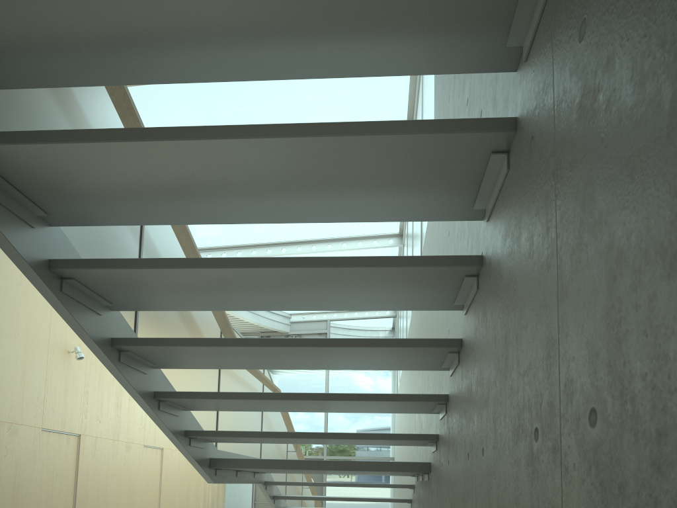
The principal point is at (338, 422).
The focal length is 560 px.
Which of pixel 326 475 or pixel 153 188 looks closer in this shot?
pixel 153 188

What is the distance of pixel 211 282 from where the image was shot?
2076 millimetres

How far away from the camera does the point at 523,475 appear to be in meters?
1.29

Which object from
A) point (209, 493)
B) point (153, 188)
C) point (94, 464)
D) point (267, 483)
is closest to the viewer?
point (153, 188)

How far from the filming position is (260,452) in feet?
18.4

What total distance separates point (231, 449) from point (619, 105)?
3992 millimetres

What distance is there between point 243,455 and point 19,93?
129 inches

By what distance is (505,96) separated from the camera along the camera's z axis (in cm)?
155

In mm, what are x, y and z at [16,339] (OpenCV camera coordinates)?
(-3844, -986, 6712)

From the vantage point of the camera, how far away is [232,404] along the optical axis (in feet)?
10.1

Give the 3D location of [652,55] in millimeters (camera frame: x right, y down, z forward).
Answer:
(386, -450, 690)

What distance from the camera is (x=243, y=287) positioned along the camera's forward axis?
2.13 m

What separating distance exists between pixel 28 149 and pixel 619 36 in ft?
4.78

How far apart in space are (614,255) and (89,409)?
28.4 ft

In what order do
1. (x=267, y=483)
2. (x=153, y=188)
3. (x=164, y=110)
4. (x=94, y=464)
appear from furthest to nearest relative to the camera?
(x=94, y=464)
(x=164, y=110)
(x=267, y=483)
(x=153, y=188)

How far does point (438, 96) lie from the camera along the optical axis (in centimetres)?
362

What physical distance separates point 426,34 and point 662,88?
0.84 meters

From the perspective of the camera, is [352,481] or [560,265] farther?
[352,481]

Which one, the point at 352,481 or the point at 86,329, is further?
the point at 352,481

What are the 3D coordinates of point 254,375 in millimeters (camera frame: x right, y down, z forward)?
(-730, -406, 4867)

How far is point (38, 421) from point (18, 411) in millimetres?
416

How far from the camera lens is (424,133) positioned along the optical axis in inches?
56.1

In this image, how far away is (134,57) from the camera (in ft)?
4.59
